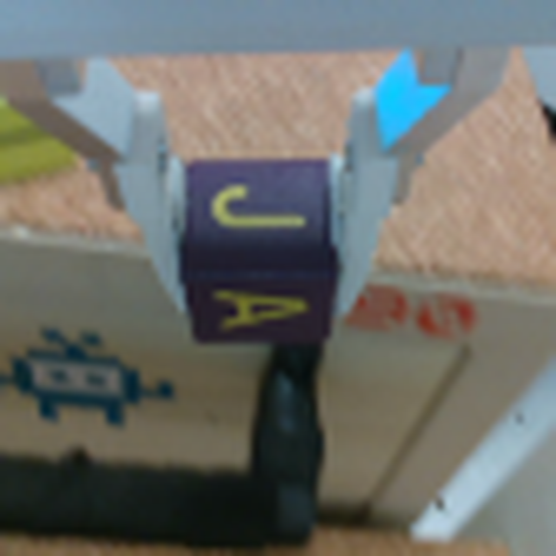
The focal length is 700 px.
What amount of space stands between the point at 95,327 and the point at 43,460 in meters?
0.06

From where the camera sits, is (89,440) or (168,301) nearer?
(168,301)

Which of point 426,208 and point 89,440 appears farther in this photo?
point 89,440

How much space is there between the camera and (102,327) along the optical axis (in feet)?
0.98

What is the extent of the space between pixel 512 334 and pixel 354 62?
148 mm

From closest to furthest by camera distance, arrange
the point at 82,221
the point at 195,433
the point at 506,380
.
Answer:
the point at 82,221, the point at 506,380, the point at 195,433

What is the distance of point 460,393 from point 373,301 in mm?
88

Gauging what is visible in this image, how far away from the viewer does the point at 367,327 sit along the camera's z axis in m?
0.29

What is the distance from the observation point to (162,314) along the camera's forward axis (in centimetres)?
29.0

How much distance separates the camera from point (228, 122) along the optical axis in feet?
0.97

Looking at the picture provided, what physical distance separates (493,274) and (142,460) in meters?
0.23

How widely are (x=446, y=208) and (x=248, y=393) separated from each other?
13.3 cm

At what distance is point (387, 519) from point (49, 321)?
10.49 inches

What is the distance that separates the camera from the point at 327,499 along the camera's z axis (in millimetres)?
435

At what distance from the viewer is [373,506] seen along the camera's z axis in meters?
0.44

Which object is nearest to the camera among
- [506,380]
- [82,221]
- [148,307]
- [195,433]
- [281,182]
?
[281,182]

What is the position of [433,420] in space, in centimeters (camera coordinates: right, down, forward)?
(7.6, 7.2, 35.6)

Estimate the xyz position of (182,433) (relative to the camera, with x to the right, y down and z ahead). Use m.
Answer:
(-0.055, 0.083, 0.373)

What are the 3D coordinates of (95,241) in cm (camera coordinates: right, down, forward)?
(-6.9, -1.4, 25.4)

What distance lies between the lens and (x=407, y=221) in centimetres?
28.1

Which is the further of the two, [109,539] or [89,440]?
[89,440]

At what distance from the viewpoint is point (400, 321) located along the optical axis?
0.29 meters

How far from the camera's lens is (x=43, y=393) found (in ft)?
1.13
